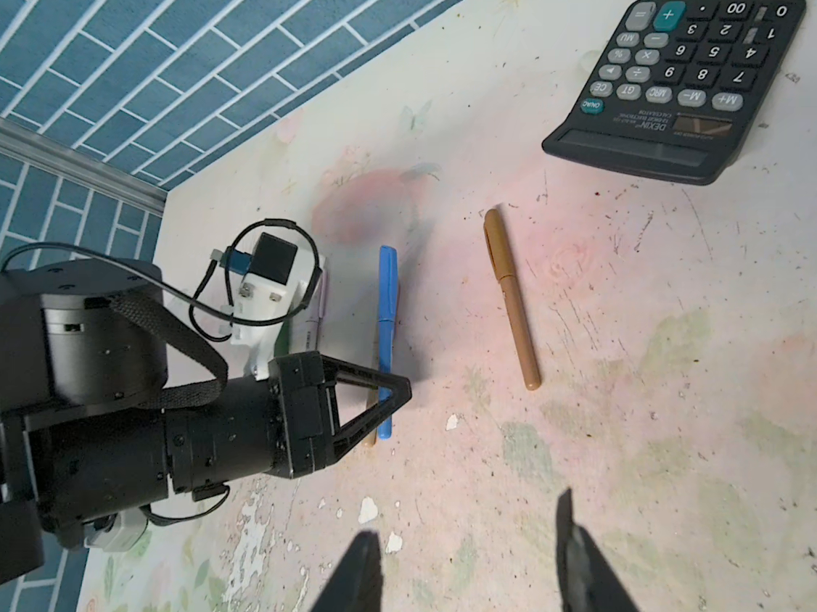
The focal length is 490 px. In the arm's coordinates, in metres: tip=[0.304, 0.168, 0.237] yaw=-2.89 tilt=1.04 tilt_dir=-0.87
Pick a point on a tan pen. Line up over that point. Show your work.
Tan pen: pixel (501, 259)
Spot straight below the gripper: (709, 524)
Error right in the image ≈ -0.110 m
Error up in the image ≈ 0.170 m
Image right, in the arm's axes = (cos(yaw), sin(yaw)) = (cos(-2.89), sin(-2.89)) = (-0.969, -0.249)
Image up, in the arm's axes = (-sin(yaw), cos(yaw)) = (0.249, -0.969)
Move = error right · image right + error up · image up = -0.110 · (-0.969, -0.249) + 0.170 · (0.249, -0.969) = (0.149, -0.137) m
Goal = tip + move = (0.304, 0.168) + (0.149, -0.137) = (0.453, 0.031) m
Distance to move = √(0.149² + (-0.137)²) = 0.202 m
Lined up already (within 0.02 m)? 0.202 ≥ 0.02, so no
